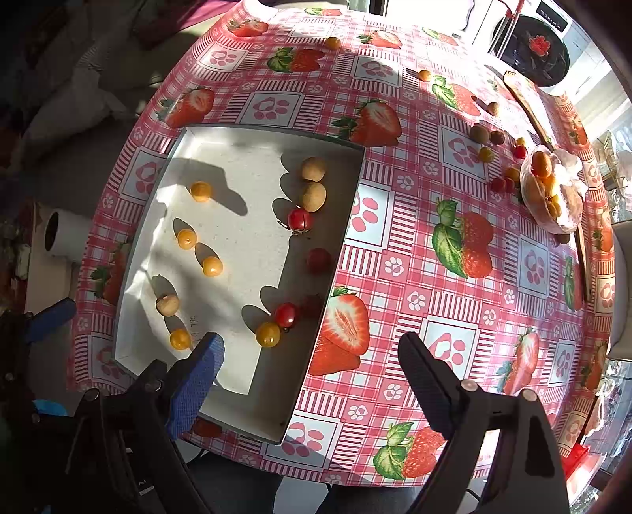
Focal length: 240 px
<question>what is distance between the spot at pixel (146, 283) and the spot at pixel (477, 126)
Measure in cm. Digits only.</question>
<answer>46.8</answer>
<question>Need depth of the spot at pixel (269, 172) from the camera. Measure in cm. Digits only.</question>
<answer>24.6</answer>
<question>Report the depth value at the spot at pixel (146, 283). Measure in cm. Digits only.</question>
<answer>23.9</answer>
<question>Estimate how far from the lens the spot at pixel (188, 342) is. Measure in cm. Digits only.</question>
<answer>21.7</answer>
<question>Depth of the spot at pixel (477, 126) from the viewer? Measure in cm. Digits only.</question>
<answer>22.7</answer>
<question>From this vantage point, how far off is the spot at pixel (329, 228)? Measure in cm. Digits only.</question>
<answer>23.3</answer>
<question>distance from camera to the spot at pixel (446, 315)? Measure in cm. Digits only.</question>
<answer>22.1</answer>
